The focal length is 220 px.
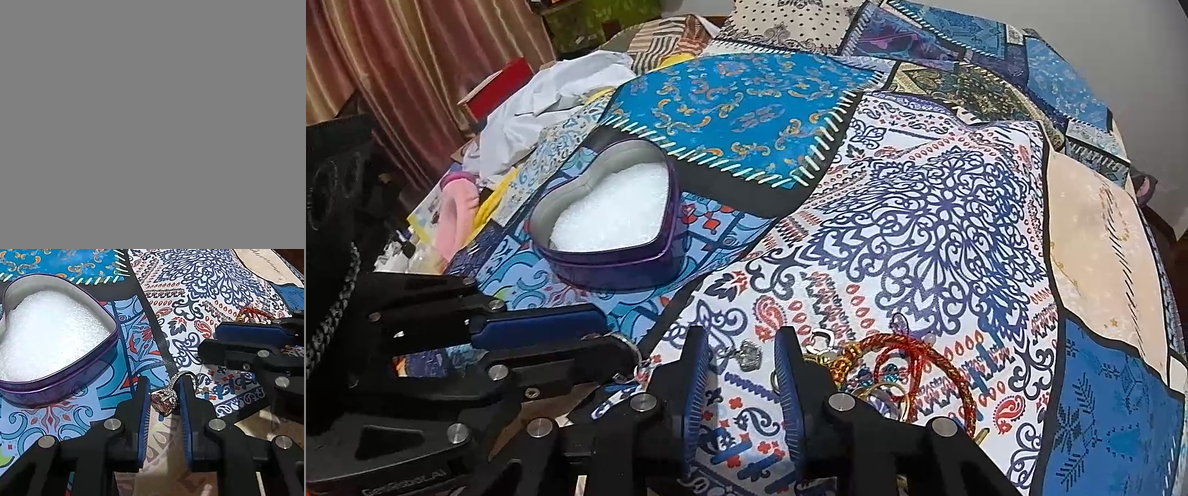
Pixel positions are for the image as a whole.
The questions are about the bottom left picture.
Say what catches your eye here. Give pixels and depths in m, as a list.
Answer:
- pinkish stone [163,403]: 0.126 m

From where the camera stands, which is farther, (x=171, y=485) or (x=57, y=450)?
(x=171, y=485)

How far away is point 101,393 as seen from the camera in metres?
0.15

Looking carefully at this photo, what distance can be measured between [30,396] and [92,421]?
0.04m

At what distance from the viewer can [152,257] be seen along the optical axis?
0.23 metres

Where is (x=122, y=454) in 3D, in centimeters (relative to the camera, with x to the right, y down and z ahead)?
(-1.1, 3.1, 7.6)

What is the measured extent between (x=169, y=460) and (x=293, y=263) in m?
2.05

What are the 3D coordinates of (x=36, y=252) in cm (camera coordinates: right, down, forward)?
(-14.3, -13.4, 20.4)

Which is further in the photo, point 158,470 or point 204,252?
point 204,252

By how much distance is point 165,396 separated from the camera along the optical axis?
12.8 cm

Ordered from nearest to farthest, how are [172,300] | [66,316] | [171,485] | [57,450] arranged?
[57,450] < [171,485] < [66,316] < [172,300]

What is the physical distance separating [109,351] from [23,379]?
2.51 inches

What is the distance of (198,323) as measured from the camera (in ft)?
0.54

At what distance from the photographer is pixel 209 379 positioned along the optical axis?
13.9 centimetres

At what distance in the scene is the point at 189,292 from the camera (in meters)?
0.17

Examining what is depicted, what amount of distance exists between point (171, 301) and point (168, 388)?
8.4 cm

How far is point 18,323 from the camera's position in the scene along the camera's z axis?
14.4 cm

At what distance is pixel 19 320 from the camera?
0.14 meters
